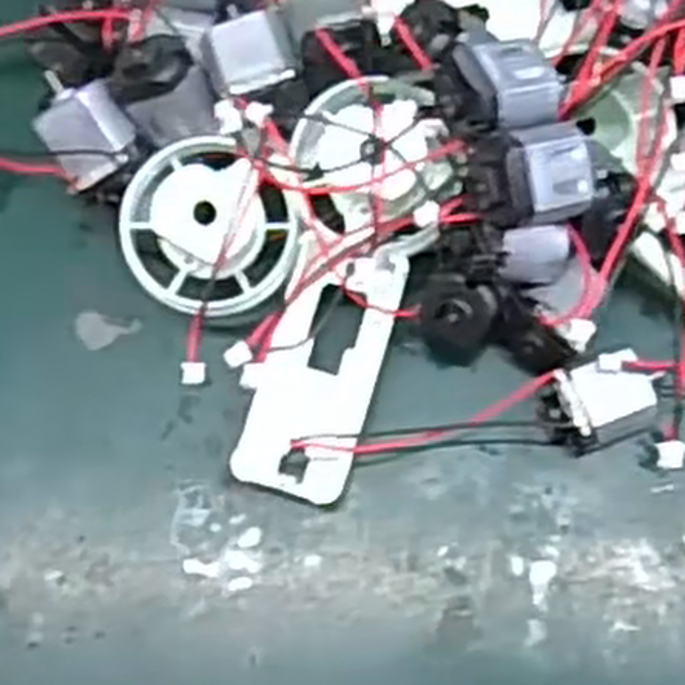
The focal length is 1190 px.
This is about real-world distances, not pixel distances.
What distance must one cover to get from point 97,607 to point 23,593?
0.017 metres

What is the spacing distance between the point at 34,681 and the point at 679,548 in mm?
145

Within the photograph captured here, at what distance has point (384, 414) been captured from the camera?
28.4cm

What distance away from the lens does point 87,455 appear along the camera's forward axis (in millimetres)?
284

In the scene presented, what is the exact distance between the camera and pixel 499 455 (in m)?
0.276

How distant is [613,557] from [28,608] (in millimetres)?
131

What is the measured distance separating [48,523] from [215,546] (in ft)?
0.128

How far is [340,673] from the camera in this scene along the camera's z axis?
0.872 feet

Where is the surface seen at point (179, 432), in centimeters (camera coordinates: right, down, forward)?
(-3.8, 2.1, 28.1)

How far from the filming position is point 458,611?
0.267m

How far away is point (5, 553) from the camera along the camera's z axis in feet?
0.911

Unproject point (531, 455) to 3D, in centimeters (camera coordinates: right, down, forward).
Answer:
(4.4, 2.6, 27.5)

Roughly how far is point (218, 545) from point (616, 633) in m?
0.090

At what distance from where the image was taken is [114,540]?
27.7 centimetres

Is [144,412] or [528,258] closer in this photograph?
[528,258]

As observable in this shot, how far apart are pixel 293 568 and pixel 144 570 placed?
0.034m

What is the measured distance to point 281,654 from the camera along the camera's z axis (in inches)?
10.53

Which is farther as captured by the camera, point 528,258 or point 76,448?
point 76,448

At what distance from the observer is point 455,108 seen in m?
0.241

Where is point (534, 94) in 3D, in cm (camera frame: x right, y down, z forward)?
(4.0, -5.1, 24.2)

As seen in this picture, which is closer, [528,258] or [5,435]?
[528,258]
